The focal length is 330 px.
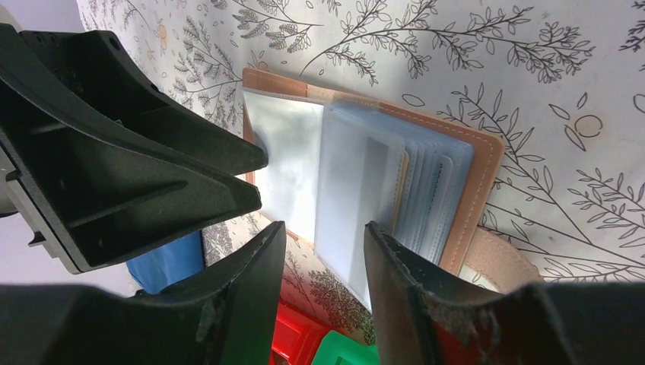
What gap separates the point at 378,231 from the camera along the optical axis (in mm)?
126

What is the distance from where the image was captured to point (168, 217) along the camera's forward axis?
0.155 m

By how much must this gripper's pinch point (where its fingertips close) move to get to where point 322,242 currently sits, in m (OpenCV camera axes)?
(-0.001, 0.015, 0.044)

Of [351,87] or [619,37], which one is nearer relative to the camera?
[619,37]

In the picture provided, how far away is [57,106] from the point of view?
12.1 centimetres

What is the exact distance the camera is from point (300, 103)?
0.575 ft

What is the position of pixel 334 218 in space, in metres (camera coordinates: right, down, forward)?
(0.005, 0.017, 0.177)

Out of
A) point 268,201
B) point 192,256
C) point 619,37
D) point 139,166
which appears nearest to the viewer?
point 619,37

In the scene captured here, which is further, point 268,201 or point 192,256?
point 192,256

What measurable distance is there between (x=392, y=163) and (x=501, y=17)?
0.209ft

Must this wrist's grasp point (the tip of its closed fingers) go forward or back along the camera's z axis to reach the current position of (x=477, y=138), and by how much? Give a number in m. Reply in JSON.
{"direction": "back", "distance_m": 0.021}

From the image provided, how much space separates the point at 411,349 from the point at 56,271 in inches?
29.66

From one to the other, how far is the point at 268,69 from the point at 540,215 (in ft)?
0.541

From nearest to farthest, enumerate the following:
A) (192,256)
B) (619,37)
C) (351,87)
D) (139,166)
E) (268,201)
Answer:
(619,37), (139,166), (351,87), (268,201), (192,256)

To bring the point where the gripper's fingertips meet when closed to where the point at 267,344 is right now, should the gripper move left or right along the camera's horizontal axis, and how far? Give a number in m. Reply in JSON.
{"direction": "left", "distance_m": 0.018}

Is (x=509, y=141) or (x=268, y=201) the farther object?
(x=268, y=201)

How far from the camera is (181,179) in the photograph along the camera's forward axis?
149 mm

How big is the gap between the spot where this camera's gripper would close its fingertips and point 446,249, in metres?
0.057

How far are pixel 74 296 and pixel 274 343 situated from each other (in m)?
0.209

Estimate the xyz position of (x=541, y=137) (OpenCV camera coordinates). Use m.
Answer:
(0.078, -0.018, 0.117)

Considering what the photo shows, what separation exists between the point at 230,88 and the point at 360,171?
137mm

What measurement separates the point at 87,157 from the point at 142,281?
0.468 m

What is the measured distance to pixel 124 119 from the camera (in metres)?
0.195

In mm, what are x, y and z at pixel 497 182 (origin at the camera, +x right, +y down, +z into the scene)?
(70, -1, 133)

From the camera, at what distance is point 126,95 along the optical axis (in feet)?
0.622

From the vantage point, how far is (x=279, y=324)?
223 mm

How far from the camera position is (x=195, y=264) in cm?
37.3
